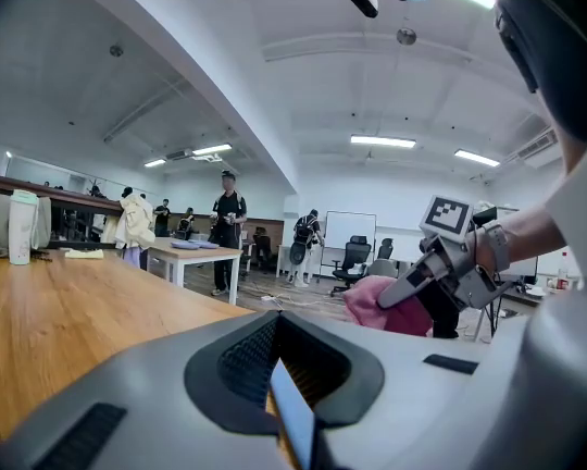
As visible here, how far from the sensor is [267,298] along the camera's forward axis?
2.35 m

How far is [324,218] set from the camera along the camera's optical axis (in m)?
4.11

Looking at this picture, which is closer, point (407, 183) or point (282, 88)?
point (282, 88)

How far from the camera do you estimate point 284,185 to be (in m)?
3.68

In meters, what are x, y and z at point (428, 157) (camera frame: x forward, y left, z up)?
(3.454, -3.621, 2.022)

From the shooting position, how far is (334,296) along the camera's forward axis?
2.84 metres

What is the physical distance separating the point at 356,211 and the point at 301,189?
1510mm

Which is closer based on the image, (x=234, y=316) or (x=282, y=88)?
(x=234, y=316)

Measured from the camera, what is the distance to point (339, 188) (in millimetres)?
4100

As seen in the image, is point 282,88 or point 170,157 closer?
point 282,88

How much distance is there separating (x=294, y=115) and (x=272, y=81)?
1069mm

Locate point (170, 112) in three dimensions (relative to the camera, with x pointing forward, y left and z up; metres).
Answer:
(2.555, 2.718, 2.750)

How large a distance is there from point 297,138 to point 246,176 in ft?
6.20

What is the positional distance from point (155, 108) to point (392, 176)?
5.88m

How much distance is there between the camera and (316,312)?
2.07 meters

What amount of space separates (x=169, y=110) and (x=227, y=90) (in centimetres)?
284.8

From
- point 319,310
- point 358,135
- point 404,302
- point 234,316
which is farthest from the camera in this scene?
point 358,135

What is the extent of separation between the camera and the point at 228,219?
7.003 feet

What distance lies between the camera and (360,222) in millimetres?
3943

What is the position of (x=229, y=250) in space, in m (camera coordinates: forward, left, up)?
(1.555, 0.630, -0.160)

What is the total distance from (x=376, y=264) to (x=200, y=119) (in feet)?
15.28

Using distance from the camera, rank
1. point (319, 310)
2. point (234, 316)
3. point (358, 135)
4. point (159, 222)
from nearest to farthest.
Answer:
point (234, 316)
point (319, 310)
point (358, 135)
point (159, 222)

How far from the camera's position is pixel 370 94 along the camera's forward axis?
2194 millimetres
